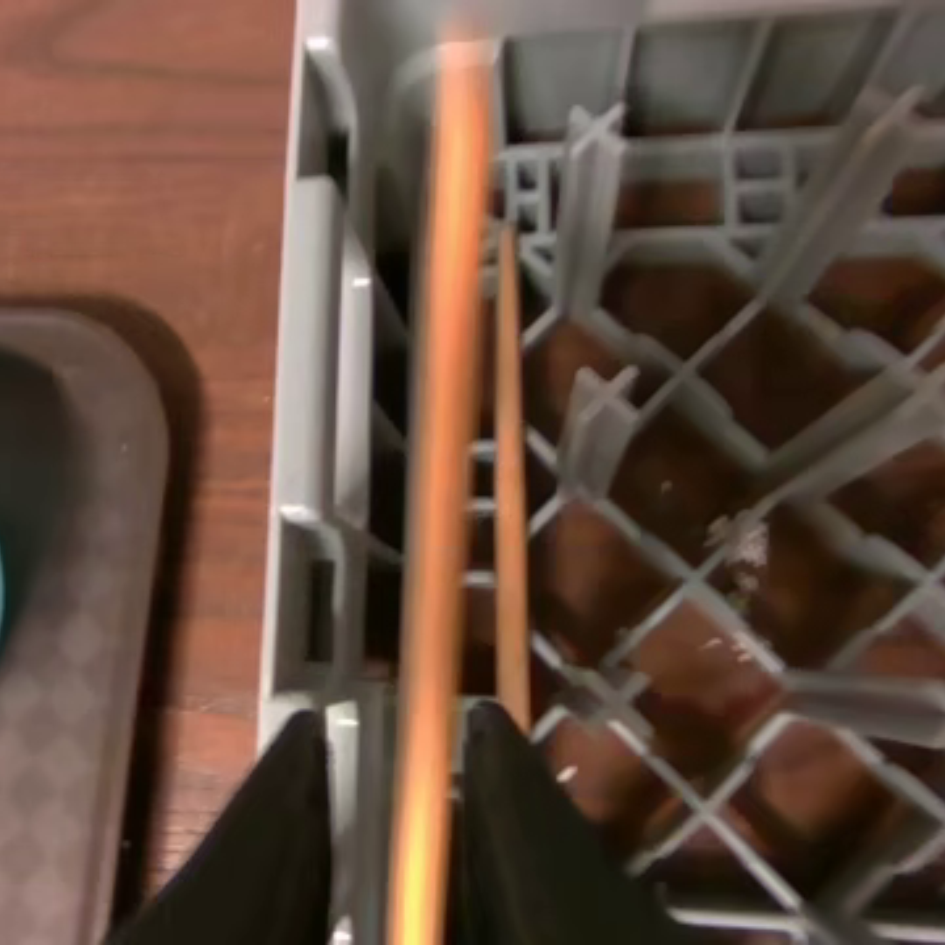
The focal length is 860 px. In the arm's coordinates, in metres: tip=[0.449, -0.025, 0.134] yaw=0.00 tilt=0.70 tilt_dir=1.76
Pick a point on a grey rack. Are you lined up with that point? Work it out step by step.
Grey rack: at (759, 145)
Where the gripper would land if it went straight down: (463, 728)
Error right in the image ≈ 0.087 m
Error up in the image ≈ 0.155 m
Image right, in the arm's axes = (cos(yaw), sin(yaw)) = (cos(0.00), sin(0.00)) = (1.000, 0.000)
Image up, in the arm's axes = (-sin(yaw), cos(yaw)) = (0.000, 1.000)
Move = error right × image right + error up × image up = 0.087 × (1.000, 0.000) + 0.155 × (0.000, 1.000) = (0.087, 0.155) m
Goal = tip + move = (0.449, -0.025) + (0.087, 0.155) = (0.536, 0.130) m
Distance to move = √(0.087² + 0.155²) = 0.178 m
Lined up (within 0.02 m)? 0.178 ≥ 0.02, so no
